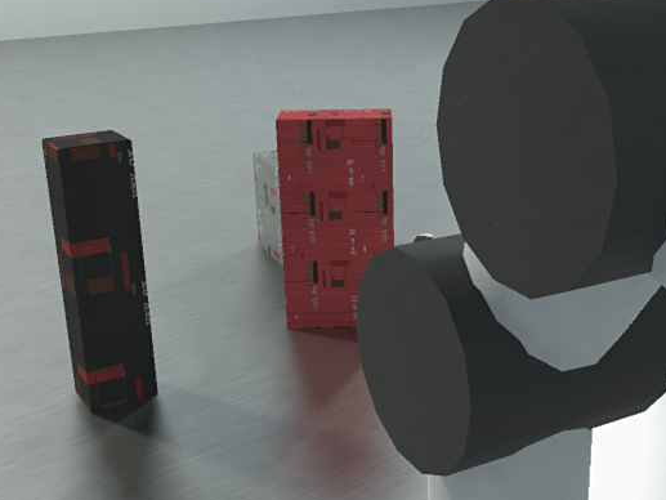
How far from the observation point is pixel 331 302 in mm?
781

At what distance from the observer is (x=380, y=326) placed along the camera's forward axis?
31.2 centimetres

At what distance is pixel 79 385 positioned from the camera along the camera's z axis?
685mm

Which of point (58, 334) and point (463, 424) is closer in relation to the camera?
point (463, 424)

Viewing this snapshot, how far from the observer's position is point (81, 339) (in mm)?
651

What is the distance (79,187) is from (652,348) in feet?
1.394

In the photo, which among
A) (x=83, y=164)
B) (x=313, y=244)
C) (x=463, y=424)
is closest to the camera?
(x=463, y=424)

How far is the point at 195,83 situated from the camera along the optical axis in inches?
79.22

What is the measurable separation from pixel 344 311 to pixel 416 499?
0.252 meters

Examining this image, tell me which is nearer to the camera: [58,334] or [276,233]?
[58,334]

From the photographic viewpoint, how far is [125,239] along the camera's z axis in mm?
646

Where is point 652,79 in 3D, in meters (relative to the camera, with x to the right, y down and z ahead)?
(0.068, -0.036, 0.199)

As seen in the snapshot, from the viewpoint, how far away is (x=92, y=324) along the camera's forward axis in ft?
2.133

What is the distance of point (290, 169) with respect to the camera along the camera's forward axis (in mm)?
746

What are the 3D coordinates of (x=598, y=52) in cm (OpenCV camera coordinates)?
(5.6, -4.2, 19.7)

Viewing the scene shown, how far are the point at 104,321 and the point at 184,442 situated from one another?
0.326ft

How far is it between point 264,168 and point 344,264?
20.9cm
